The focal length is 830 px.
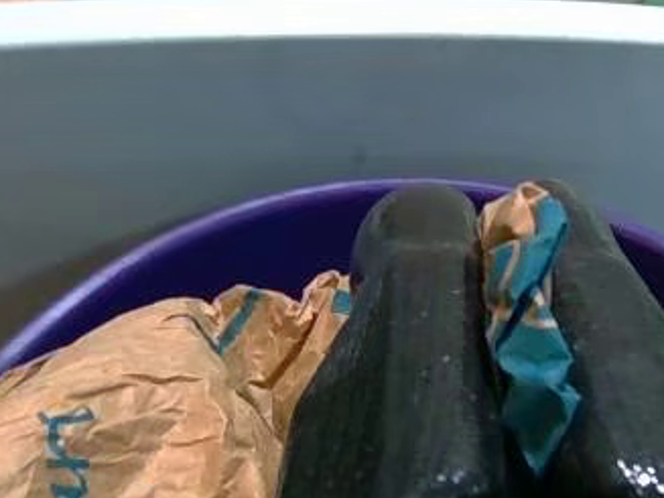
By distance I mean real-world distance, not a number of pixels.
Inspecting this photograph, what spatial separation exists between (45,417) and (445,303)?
0.177 ft

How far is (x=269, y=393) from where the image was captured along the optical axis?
10.9cm

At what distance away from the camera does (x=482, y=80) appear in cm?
28.4

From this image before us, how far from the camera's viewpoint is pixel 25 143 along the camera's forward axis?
10.99 inches

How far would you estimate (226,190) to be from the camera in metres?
0.301

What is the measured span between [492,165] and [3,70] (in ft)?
0.561

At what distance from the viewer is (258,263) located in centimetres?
28.6

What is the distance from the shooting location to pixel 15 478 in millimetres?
94

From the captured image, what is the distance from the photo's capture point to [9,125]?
0.899ft

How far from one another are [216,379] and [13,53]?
185 millimetres

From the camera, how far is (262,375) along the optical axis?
11.2 centimetres

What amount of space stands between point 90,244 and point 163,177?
4.0 centimetres

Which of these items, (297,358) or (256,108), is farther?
(256,108)

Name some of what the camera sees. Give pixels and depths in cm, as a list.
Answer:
- crumpled brown paper wrapper (68,486): 9.5 cm

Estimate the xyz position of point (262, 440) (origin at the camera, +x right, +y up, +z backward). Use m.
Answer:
(-0.008, -0.022, -0.100)

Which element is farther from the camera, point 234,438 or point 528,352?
point 234,438

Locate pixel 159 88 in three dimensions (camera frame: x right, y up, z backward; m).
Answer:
(-0.056, 0.053, -0.272)
